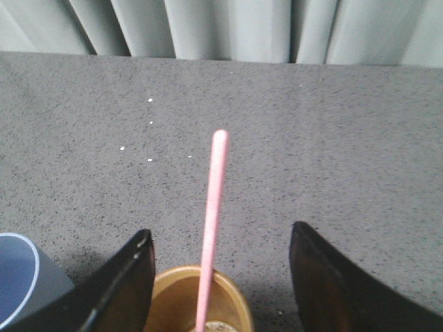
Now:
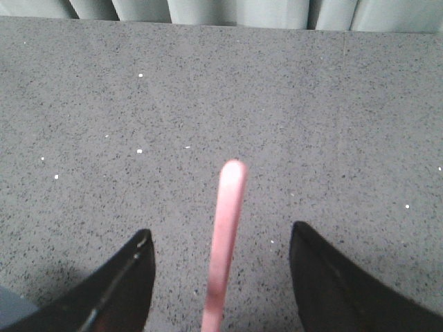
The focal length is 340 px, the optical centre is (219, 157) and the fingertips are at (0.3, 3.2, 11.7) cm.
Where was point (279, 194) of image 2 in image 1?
[265, 192]
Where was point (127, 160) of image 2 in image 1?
[139, 167]
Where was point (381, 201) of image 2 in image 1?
[348, 197]
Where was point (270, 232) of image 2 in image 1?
[259, 221]
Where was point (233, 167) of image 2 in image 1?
[220, 133]
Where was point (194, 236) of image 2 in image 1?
[196, 225]
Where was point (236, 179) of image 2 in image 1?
[222, 140]
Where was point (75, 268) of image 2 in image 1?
[96, 252]
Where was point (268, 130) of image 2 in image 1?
[256, 142]
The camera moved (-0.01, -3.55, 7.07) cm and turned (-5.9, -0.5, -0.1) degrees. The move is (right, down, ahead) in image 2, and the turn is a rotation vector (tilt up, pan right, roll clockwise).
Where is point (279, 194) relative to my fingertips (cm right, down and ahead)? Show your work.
Same point in image 1: (265, 192)
Lens distortion: small
With the camera's turn undone = (265, 192) rotated by (5.9, 0.5, 0.1) degrees = (268, 157)
Disparity in y = 157 - 194 = -37 px
Pixels from centre = 157 - 157 = 0 px
Depth = (focal length × move down - pixels from centre × move ahead) / disparity = (340 × (-3.55) - 0 × 7.07) / (-37) = (-1207 - 0) / (-37) = -1207 / (-37) = 32.6 cm
Right of the camera = (x - centre x) × depth / focal length = (279 - 219) × 32.6 / 340 = 5.8 cm
Down from the camera = (y - centre y) × depth / focal length = (194 - 157) × 32.6 / 340 = 3.5 cm
From the fingertips = (right, down, depth) - fingertips = (5.8, 3.5, 32.6) - (0.3, 3.2, 11.7) = (5.5, 0.3, 20.9) cm
Between the fingers? no
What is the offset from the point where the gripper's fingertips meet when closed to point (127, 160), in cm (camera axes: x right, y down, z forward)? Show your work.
Same point in image 1: (139, 167)
Lens distortion: small
With the camera's turn undone = (139, 167) rotated by (5.9, 0.5, 0.1) degrees = (142, 132)
Disparity in y = 132 - 160 = -28 px
Pixels from centre = 132 - 157 = -25 px
Depth = (focal length × move down - pixels from centre × move ahead) / disparity = (340 × (-3.55) - (-25) × 7.07) / (-28) = (-1207 - (-176.75)) / (-28) = -1030.25 / (-28) = 36.8 cm
Right of the camera = (x - centre x) × depth / focal length = (127 - 219) × 36.8 / 340 = -10.0 cm
Down from the camera = (y - centre y) × depth / focal length = (160 - 157) × 36.8 / 340 = 0.3 cm
From the fingertips = (right, down, depth) - fingertips = (-10.0, 0.3, 36.8) - (0.3, 3.2, 11.7) = (-10.3, -2.9, 25.1) cm
Between the fingers? no
